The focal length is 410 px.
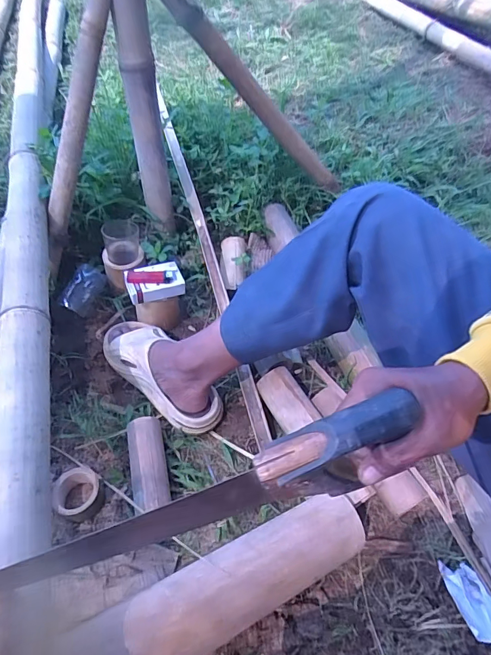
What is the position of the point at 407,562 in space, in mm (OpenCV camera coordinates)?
(229, 332, 586)

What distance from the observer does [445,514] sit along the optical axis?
60.5 cm

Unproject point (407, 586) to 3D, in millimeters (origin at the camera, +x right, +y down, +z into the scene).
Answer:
(219, 350, 561)

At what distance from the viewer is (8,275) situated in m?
0.592

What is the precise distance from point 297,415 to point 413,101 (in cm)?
115.3

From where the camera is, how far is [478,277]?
0.428 meters

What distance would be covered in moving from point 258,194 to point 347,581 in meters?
0.760

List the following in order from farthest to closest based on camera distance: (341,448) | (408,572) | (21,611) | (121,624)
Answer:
(408,572) > (121,624) > (21,611) > (341,448)

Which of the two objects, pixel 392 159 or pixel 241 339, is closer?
pixel 241 339

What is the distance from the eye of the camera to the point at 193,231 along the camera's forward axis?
0.918 m

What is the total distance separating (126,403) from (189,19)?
617 millimetres

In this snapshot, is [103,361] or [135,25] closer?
[135,25]

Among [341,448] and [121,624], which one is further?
[121,624]

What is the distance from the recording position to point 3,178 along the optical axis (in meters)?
0.925

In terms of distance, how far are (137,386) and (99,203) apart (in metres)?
0.374

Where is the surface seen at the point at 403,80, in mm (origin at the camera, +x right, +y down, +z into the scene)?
(525, -823, 1377)

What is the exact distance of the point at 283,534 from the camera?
1.692ft

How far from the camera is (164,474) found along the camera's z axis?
59.0cm

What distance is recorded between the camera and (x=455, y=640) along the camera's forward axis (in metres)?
0.523

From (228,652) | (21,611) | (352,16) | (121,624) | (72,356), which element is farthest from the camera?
(352,16)

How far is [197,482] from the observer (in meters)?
0.618

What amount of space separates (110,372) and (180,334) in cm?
15.2

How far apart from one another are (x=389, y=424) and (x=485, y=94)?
58.18 inches
